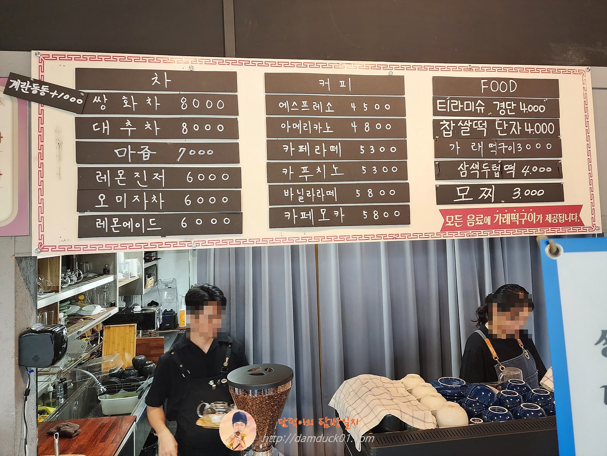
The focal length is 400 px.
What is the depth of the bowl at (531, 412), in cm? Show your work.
Opposite edges: (512, 414), (544, 411)
Actual span ≈ 10.3 cm
Span in pixels = √((544 - 512)² + (414 - 411)²) = 32 px
Depth = focal length · actual span / span in pixels = 400 · 10.3 / 32 = 128.8 cm
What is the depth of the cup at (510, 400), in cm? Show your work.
Opposite edges: (496, 400), (522, 400)
Actual span ≈ 9.1 cm
Span in pixels = 522 - 496 = 26 px
Depth = focal length · actual span / span in pixels = 400 · 9.1 / 26 = 140.0 cm
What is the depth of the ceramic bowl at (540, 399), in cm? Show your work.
Opposite edges: (527, 392), (552, 401)
Actual span ≈ 9.1 cm
Span in pixels = √((552 - 527)² + (401 - 392)²) = 27 px
Depth = focal length · actual span / span in pixels = 400 · 9.1 / 27 = 134.8 cm
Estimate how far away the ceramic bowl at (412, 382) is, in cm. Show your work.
Opposite edges: (405, 389), (423, 378)
Actual span ≈ 7.8 cm
Span in pixels = √((423 - 405)² + (389 - 378)²) = 21 px
Depth = focal length · actual span / span in pixels = 400 · 7.8 / 21 = 148.6 cm
